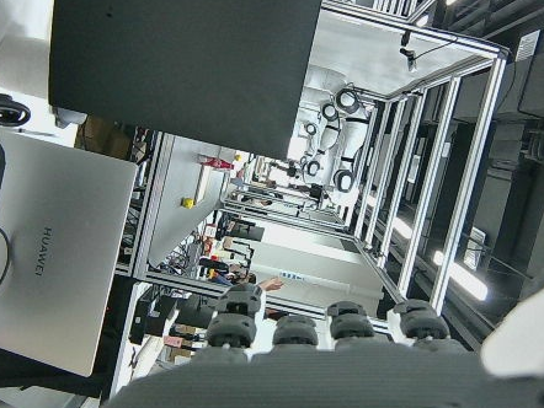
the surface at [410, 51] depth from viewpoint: 231.1 centimetres.
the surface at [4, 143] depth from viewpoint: 84.8 centimetres.
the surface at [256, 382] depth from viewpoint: 10.6 centimetres.
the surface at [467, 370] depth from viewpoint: 10.2 centimetres.
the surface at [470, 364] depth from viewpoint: 10.3 centimetres.
